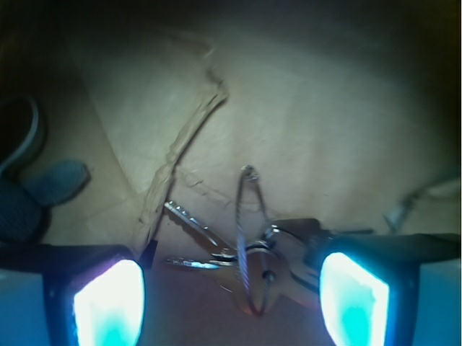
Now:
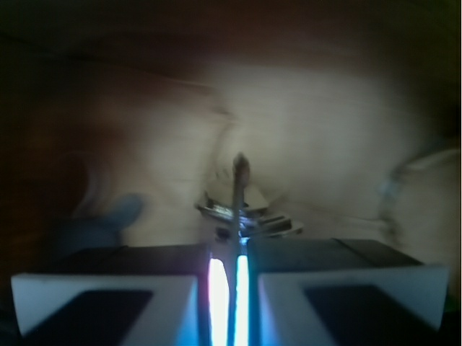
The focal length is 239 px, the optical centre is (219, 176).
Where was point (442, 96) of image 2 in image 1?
out of view
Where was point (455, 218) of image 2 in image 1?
out of view
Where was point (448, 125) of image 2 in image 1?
out of view
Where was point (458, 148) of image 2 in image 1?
out of view
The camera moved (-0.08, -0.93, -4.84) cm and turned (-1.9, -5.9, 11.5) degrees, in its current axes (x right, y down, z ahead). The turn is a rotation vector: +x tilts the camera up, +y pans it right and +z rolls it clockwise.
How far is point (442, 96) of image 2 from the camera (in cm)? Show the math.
In image 1: out of view, so can't triangulate
Depth: about 12.7 cm
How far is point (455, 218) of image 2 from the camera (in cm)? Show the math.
In image 1: out of view, so can't triangulate
Depth: about 13.1 cm
